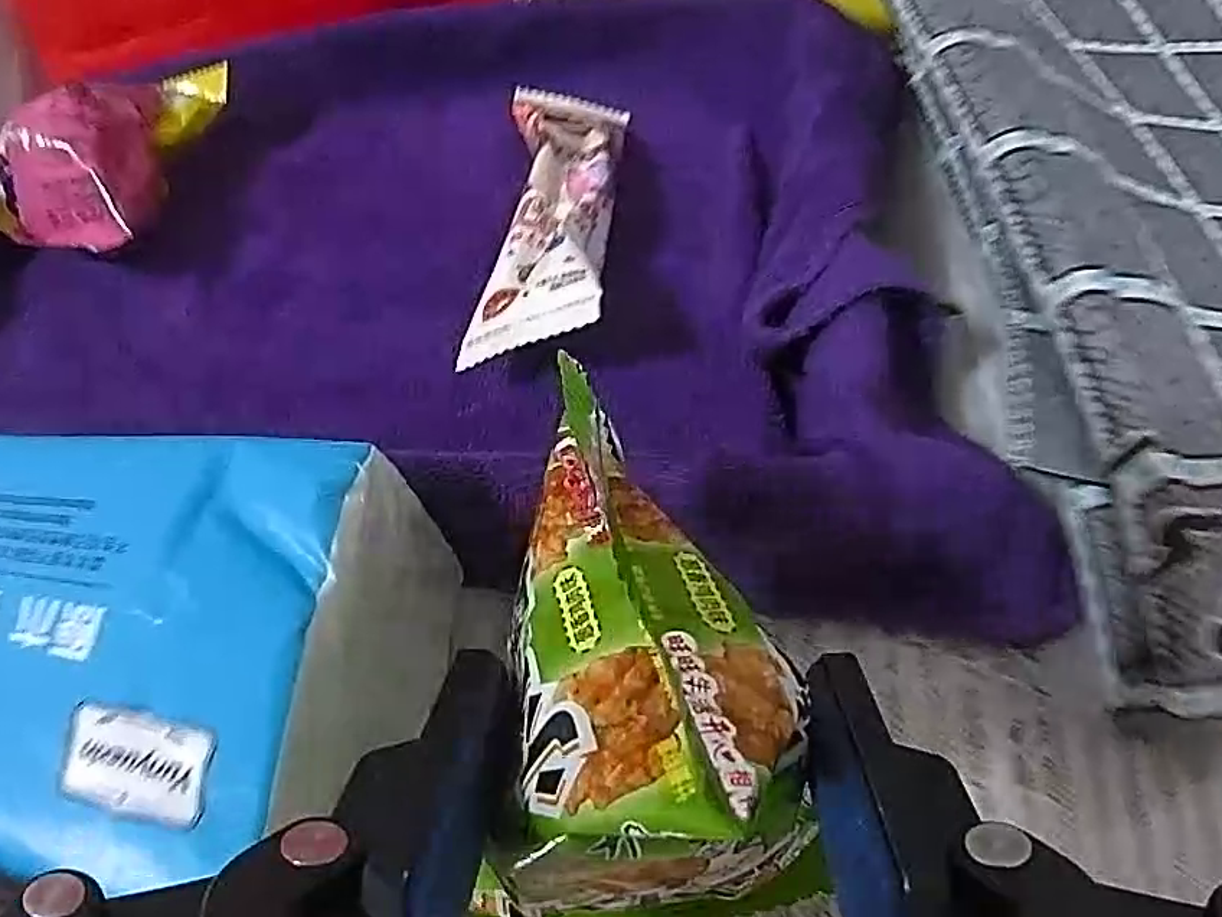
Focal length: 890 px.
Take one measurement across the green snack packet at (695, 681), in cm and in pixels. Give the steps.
Real size ≈ 3.6 cm
Edges: (512, 654), (803, 697)
Apparent size = √((803 - 512)² + (697 - 654)²) = 294 px
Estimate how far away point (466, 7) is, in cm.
28.9
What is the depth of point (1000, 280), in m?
0.21
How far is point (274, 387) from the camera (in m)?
0.23
